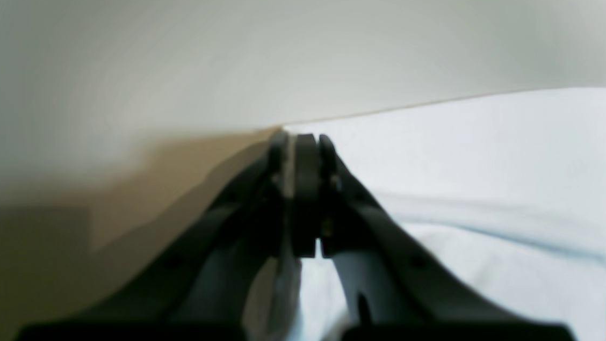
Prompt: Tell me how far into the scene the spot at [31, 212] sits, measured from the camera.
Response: About 0.102 m

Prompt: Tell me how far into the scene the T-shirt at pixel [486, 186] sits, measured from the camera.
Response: About 0.158 m

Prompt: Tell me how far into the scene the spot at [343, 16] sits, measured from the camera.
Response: About 0.134 m

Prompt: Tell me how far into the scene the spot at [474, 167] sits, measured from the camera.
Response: About 0.156 m

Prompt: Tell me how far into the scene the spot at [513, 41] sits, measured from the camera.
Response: About 0.163 m

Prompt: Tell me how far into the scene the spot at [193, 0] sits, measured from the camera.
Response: About 0.116 m

